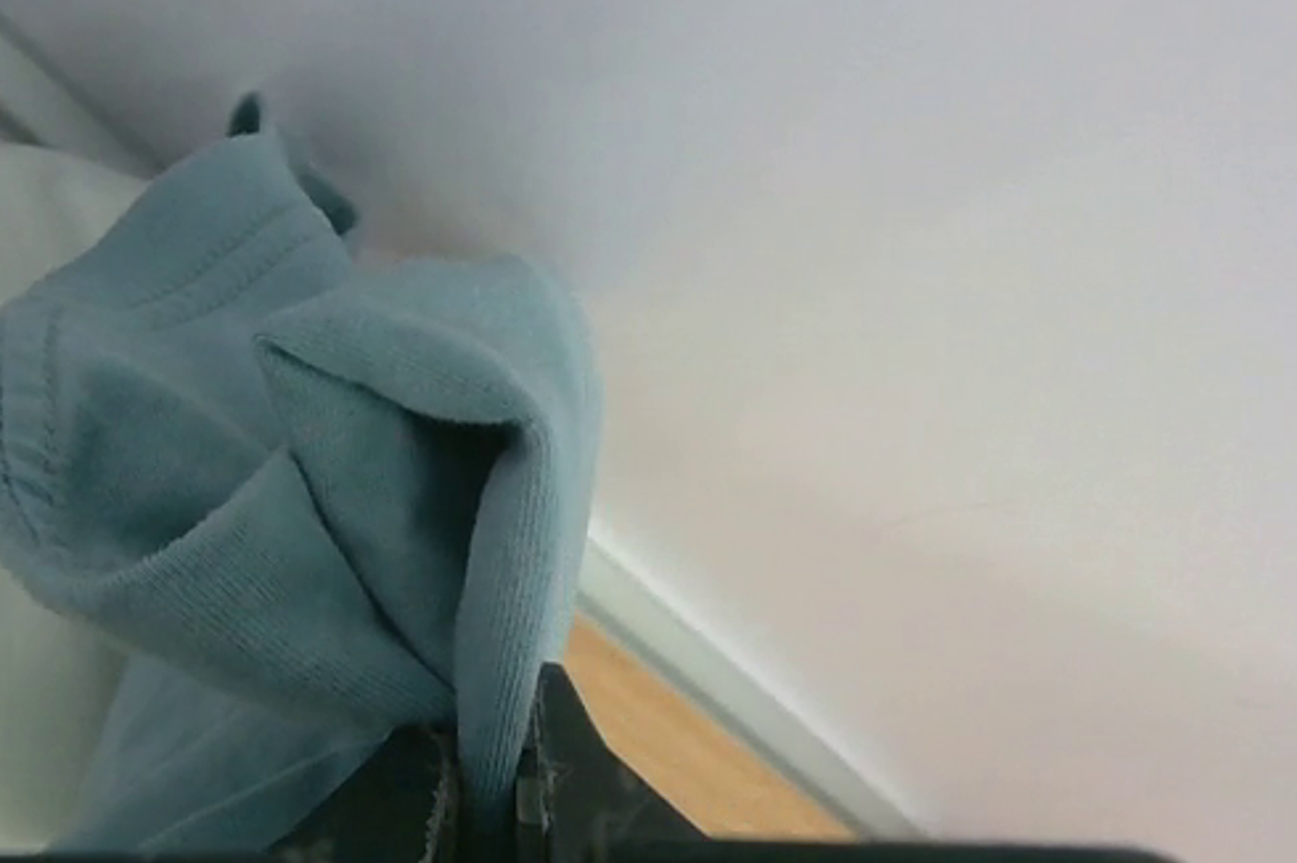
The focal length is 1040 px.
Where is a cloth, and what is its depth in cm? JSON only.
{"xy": [295, 467], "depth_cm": 12.5}
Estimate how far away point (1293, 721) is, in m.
0.365
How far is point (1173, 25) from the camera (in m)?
0.182
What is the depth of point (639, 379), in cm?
35.5
